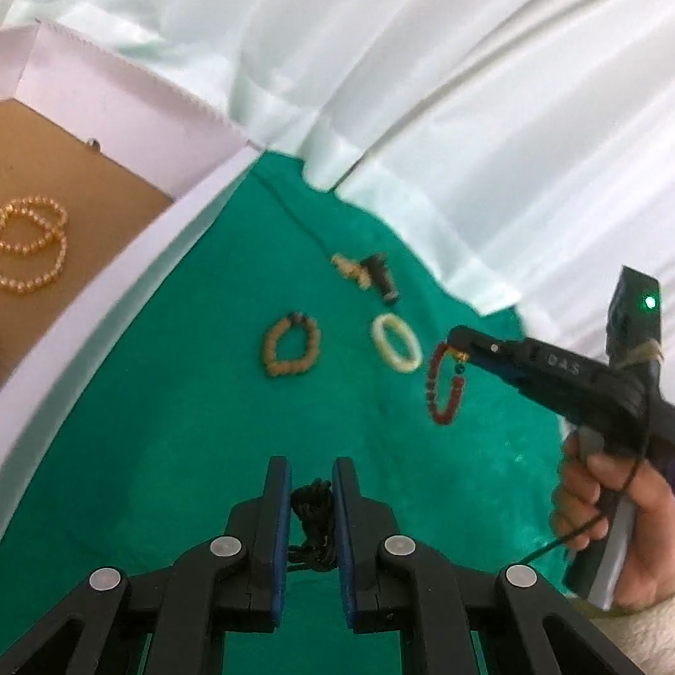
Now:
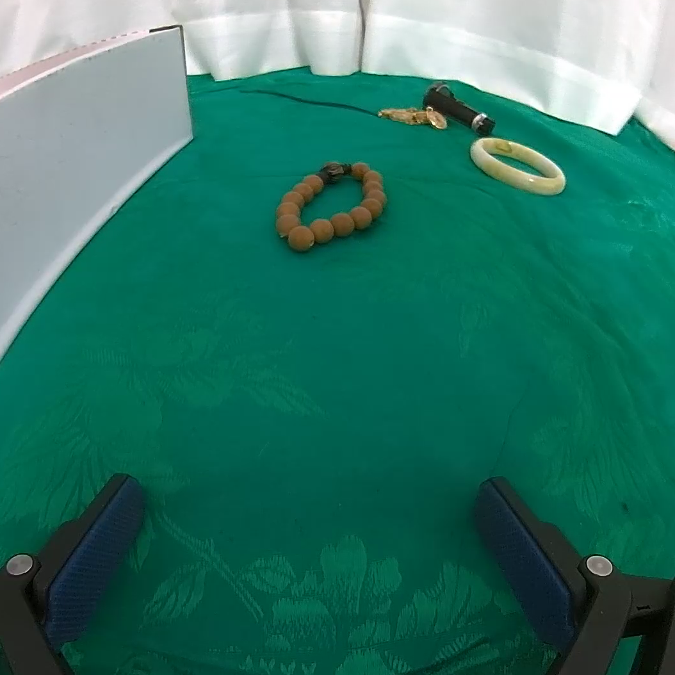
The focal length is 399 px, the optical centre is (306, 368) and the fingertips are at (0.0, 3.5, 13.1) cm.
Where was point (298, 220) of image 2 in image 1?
[274, 355]
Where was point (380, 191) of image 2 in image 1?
[317, 348]
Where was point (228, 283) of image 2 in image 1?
[233, 385]
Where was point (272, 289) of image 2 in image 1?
[255, 399]
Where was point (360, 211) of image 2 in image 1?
[304, 362]
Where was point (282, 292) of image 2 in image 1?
[259, 402]
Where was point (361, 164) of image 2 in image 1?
[312, 320]
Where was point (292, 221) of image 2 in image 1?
[271, 356]
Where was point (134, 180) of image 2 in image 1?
[179, 260]
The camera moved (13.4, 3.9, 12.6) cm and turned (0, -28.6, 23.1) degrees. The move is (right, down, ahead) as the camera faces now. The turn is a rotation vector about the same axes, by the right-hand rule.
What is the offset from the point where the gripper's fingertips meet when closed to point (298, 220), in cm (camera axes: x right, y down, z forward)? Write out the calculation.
Same point in image 1: (274, 355)
Lens distortion: small
With the camera's turn undone = (274, 355) rotated by (0, 28.6, -23.1) degrees = (475, 326)
Disparity in x = 475 - 298 = 177 px
Pixels from centre = 475 - 306 = 169 px
Depth = (focal length · move right - pixels from centre · move ahead) / disparity = (399 · 13.4 - 169 · 12.6) / 177 = (5346.6 - 2129.4) / 177 = 3217.2 / 177 = 18.2 cm
Right of the camera ≈ -0.4 cm
Down from the camera ≈ -7.1 cm
From the fingertips = (right, down, depth) - fingertips = (-0.4, -7.1, 18.2) - (0.0, 3.5, 13.1) = (-0.4, -10.6, 5.1) cm
Would the fingertips close on that exact spot? no
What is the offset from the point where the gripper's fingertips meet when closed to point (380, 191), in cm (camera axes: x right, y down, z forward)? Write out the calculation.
Same point in image 1: (317, 348)
Lens distortion: significant, but it mostly cancels in the depth
With the camera's turn undone = (317, 348) rotated by (0, 28.6, -23.1) degrees = (521, 298)
Disparity in x = 521 - 380 = 141 px
Pixels from centre = 521 - 306 = 215 px
Depth = (focal length · move right - pixels from centre · move ahead) / disparity = (399 · 13.4 - 215 · 12.6) / 141 = (5346.6 - 2709) / 141 = 2637.6 / 141 = 18.7 cm
Right of the camera ≈ 3.8 cm
Down from the camera ≈ -9.1 cm
From the fingertips = (right, down, depth) - fingertips = (3.8, -9.1, 18.7) - (0.0, 3.5, 13.1) = (3.8, -12.6, 5.6) cm
Would the fingertips close on that exact spot? no
